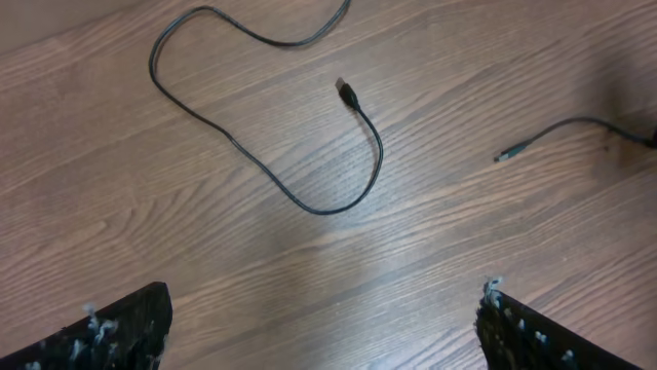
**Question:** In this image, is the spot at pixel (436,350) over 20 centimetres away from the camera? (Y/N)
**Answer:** Y

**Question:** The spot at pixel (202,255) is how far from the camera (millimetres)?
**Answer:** 414 millimetres

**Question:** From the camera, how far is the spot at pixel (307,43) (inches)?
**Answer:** 17.2 inches

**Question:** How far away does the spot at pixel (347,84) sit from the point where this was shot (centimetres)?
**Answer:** 42.7 centimetres

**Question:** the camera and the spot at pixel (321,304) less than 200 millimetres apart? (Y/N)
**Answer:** N

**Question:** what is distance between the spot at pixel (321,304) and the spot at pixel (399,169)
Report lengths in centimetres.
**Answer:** 19.4 centimetres

